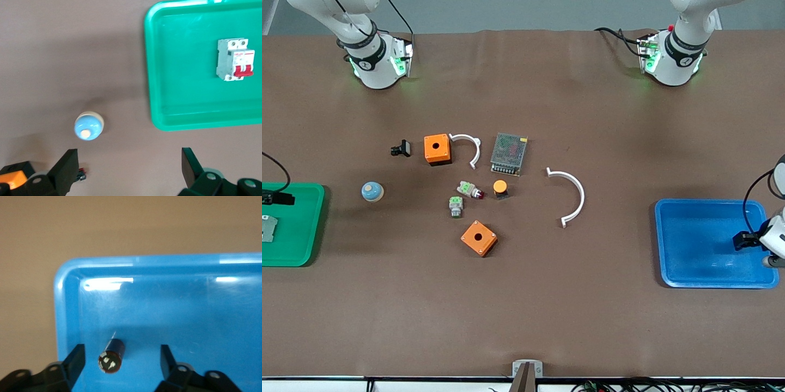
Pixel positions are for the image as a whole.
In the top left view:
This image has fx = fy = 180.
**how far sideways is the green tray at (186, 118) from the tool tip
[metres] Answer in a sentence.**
The off-center distance of the green tray at (186, 118) from the gripper centerline is 0.114 m right.

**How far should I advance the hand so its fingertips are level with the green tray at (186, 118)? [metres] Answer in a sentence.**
Projected onto the approach axis, the distance from the fingertips to the green tray at (186, 118) comes to 0.232 m.

